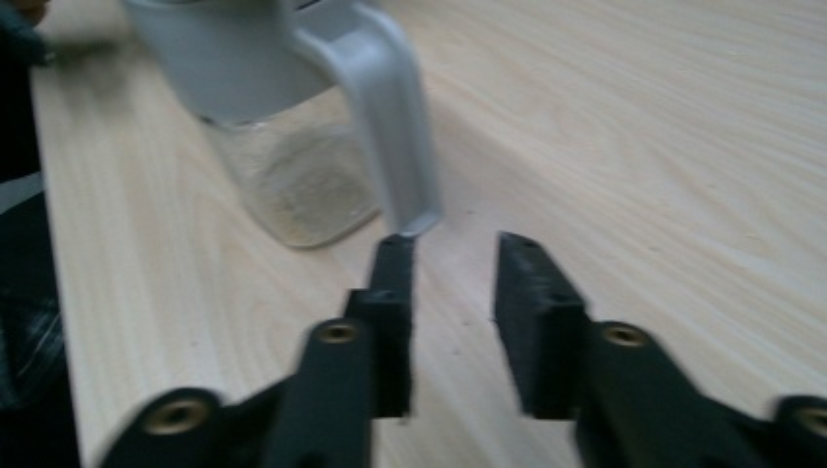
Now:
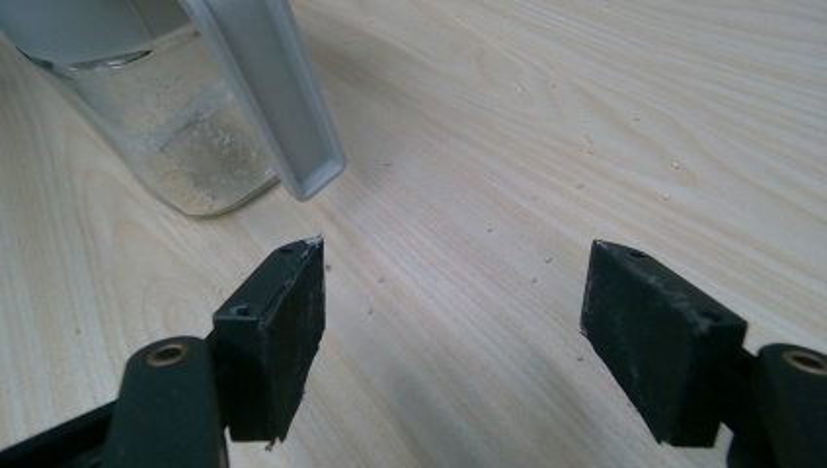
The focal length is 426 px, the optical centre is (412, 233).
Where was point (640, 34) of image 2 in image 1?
[715, 99]
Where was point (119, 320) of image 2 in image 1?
[230, 338]
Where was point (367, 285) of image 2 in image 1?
[452, 327]
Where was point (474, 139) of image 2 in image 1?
[552, 194]
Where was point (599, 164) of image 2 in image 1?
[674, 228]
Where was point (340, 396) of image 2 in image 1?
[429, 430]
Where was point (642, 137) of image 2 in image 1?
[717, 204]
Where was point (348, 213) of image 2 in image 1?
[433, 256]
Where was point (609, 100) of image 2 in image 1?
[683, 164]
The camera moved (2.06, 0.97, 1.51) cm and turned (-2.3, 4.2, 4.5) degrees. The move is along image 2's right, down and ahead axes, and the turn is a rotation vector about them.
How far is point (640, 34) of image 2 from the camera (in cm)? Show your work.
Match in image 1: (715, 99)
Lens distortion: small
Without the rotation = (715, 99) rotated by (2.3, -4.2, -4.5) degrees = (663, 65)
Disparity in y = 65 − 34 = 31 px
Pixels from centre = 65 − 233 = -168 px
Depth = (focal length × move down − pixels from centre × move ahead) / disparity = (426 × 0.97 − (-168) × 1.51) / 31 = (413.22 − (-253.68)) / 31 = 666.9 / 31 = 21.5 cm
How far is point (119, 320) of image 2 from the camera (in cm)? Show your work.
Match in image 1: (230, 338)
Lens distortion: small
Without the rotation = (230, 338) rotated by (2.3, -4.2, -4.5) degrees = (202, 339)
Disparity in x = 202 − 119 = 83 px
Pixels from centre = 202 − 412 = -210 px
Depth = (focal length × move right − pixels from centre × move ahead) / disparity = (426 × 2.06 − (-210) × 1.51) / 83 = (877.56 − (-317.1)) / 83 = 1194.66 / 83 = 14.4 cm
